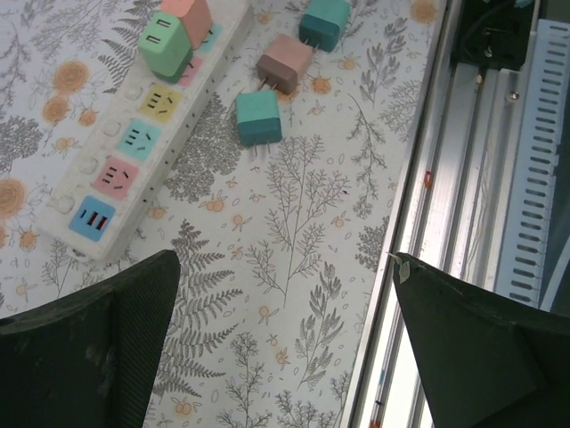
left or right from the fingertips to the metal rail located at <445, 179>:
right
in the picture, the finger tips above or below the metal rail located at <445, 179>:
below
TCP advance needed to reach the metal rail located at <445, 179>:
16.1 centimeters
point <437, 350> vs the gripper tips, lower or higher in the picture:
lower
